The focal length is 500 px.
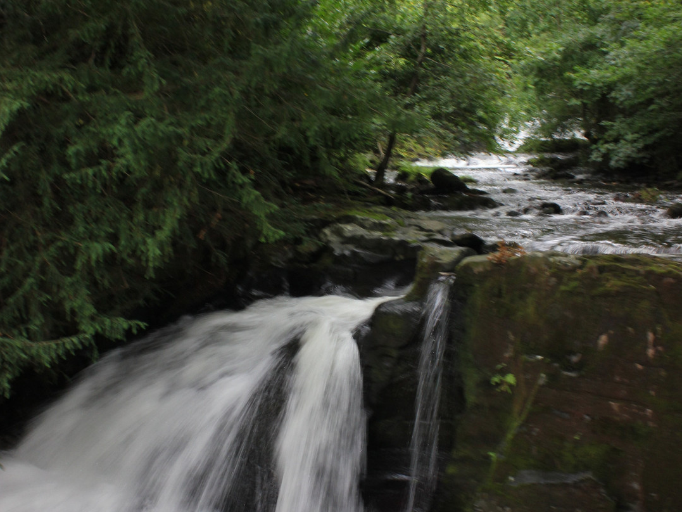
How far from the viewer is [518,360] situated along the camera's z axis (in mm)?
3505

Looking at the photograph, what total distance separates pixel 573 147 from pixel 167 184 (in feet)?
65.0

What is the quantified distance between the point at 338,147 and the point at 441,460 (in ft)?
15.9

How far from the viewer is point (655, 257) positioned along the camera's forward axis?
345 centimetres

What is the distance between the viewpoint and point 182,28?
4708 millimetres

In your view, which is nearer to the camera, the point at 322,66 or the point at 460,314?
the point at 460,314

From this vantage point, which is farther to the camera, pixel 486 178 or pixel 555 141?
pixel 555 141

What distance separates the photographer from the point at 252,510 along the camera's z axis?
4.07m

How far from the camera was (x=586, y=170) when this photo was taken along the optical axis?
55.1ft

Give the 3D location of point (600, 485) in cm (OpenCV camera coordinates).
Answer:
(162, 143, 312)

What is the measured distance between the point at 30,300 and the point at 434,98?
7.31m

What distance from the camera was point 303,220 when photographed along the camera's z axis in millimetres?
6727

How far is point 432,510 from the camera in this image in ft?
12.3

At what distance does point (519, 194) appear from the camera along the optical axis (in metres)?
12.8

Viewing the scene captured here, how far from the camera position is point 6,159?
12.4 feet

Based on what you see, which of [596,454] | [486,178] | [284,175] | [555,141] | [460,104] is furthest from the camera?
[555,141]

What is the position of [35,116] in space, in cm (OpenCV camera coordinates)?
(-252, -115, 413)

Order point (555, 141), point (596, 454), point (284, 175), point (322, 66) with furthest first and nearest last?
point (555, 141) > point (284, 175) > point (322, 66) > point (596, 454)

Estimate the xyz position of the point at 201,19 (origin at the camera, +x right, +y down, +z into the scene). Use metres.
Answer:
(-1.32, -2.23, 4.71)

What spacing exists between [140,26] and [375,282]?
3686 millimetres

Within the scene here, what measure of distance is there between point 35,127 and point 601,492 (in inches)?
195

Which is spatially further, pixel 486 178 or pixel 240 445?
pixel 486 178

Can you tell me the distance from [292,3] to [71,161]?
2479mm
